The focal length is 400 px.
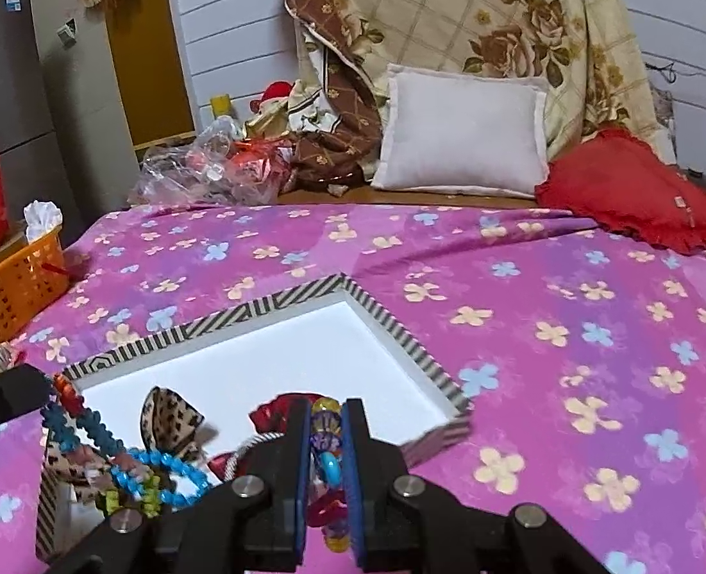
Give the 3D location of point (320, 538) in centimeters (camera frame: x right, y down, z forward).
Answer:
(-1.8, 16.0, 21.3)

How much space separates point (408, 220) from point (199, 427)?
0.434 metres

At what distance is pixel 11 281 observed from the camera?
45.5 centimetres

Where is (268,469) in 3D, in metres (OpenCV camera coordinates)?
(-0.019, 0.042, 0.083)

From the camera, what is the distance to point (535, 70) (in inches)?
32.41

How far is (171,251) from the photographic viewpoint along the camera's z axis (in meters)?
0.651

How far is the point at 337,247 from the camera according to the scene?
0.561 meters

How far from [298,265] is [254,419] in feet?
0.909

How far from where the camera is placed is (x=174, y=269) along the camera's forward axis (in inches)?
22.85

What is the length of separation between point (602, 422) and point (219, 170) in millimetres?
957

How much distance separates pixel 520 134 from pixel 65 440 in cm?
95.0

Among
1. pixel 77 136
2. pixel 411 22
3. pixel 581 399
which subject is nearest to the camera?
pixel 581 399

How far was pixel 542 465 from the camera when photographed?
23.8 cm

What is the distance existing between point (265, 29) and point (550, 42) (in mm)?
815

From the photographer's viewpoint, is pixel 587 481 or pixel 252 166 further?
pixel 252 166

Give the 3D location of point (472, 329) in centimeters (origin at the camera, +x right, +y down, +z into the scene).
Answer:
(12.1, 4.1, 38.0)

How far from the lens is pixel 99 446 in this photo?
0.149 m

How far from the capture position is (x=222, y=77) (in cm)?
112.0

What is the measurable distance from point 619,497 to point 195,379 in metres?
0.380

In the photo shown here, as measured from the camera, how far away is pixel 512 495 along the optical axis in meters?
0.222

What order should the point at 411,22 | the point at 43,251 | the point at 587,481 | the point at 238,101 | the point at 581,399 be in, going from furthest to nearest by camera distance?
the point at 238,101
the point at 411,22
the point at 43,251
the point at 581,399
the point at 587,481

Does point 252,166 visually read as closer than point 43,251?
No
